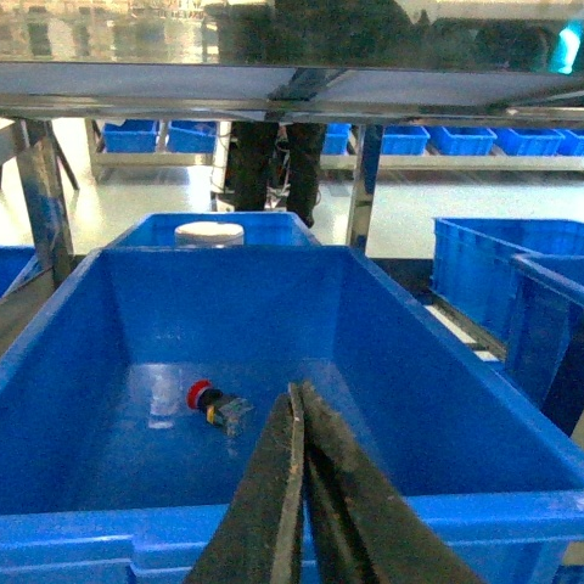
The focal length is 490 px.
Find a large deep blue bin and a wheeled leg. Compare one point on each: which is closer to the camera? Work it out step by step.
Large deep blue bin: at (76, 471), depth ~ 46.8 cm
Wheeled leg: at (38, 161), depth ~ 93.9 cm
Depths: 46.8 < 93.9
Answer: large deep blue bin
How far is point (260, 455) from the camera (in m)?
0.079
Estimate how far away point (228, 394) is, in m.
0.572
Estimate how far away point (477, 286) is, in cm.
90.1
